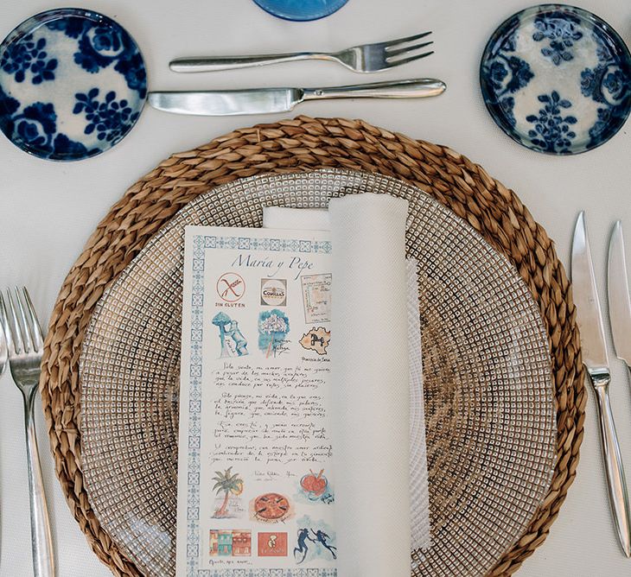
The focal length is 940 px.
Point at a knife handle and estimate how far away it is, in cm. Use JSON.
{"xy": [614, 465], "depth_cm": 64.5}
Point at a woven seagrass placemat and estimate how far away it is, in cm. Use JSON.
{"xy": [309, 155], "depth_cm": 64.3}
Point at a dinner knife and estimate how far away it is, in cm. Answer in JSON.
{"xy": [286, 97], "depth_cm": 65.9}
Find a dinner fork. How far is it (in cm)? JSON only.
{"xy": [345, 57], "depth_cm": 66.7}
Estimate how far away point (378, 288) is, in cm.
60.0
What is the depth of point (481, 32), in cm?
68.1
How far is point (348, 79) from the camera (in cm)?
67.1
